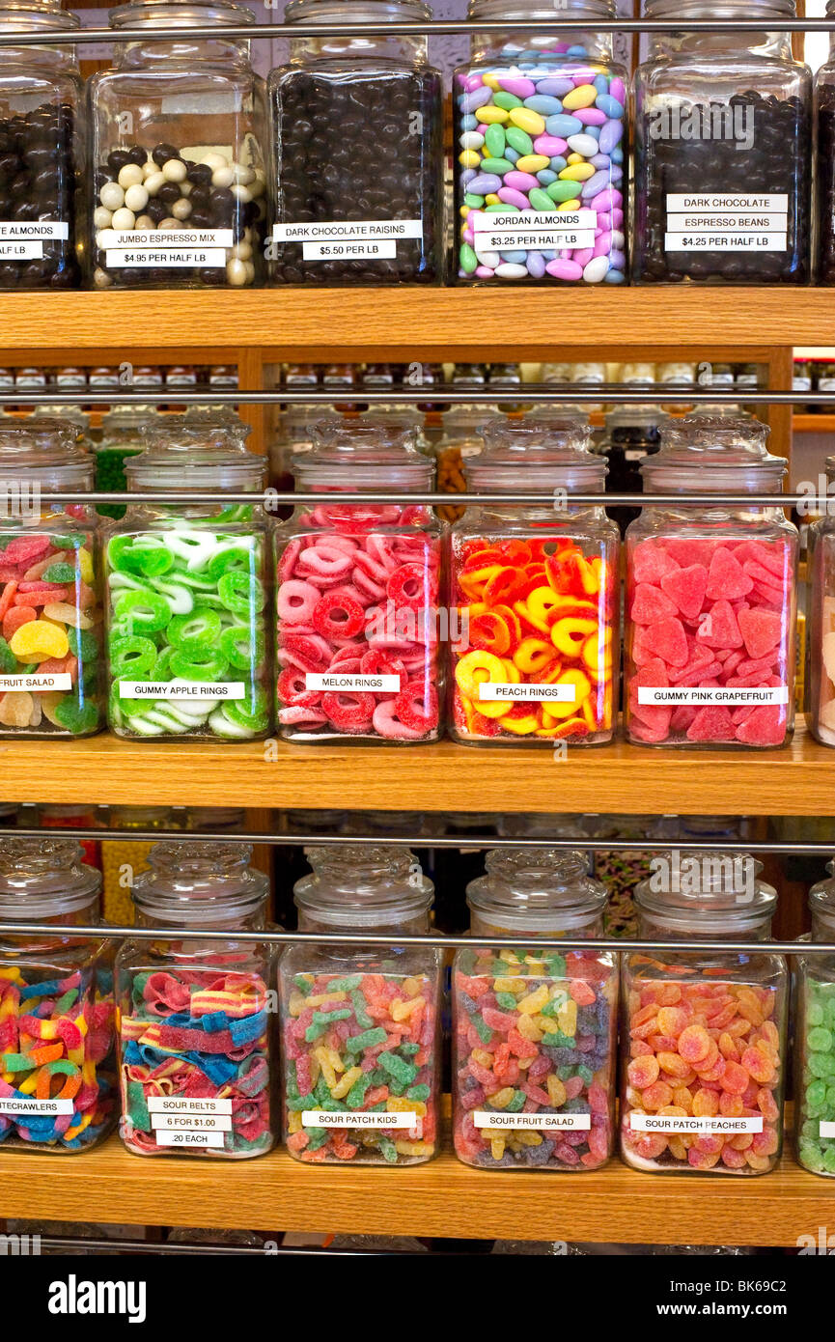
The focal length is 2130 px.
**For my lab report, what is the width of the glass candy jar @ column 710, row 596? Answer in a sentence.**
Width-wise, the glass candy jar @ column 710, row 596 comes in at 0.4 feet.

**In this picture, how far from the camera is the jar lid @ column 707, row 891? Answer in a sentence.**
In this image, the depth of the jar lid @ column 707, row 891 is roughly 5.9 feet.

**Which object is longer along its longest side, the jar lid @ column 707, row 891 or the glass candy jar @ column 710, row 596? Answer in a sentence.**
Taking the jar lid @ column 707, row 891 and the glass candy jar @ column 710, row 596 at their real sizes, the bigger is the glass candy jar.

